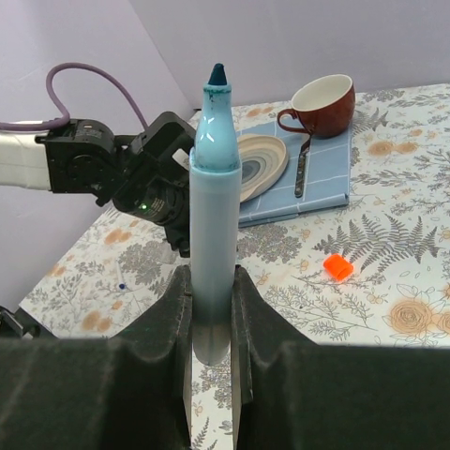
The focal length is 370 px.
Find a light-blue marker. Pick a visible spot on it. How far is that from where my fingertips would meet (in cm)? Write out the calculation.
Where the fingertips would meet: at (215, 276), depth ≈ 14.9 cm
Light-blue marker: at (215, 163), depth ≈ 9.5 cm
Ahead = object depth − fingertip depth = 9.5 − 14.9 = -5.4 cm
Right of the fingertips ≈ 0.0 cm
Down from the fingertips ≈ -3.6 cm
Distance = √(ahead² + right² + down²) = √((-5.4)² + 0.0² + (-3.6)²) = 6.5 cm
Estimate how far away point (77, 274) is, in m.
0.772
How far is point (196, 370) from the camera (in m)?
0.475
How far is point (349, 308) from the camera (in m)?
0.437
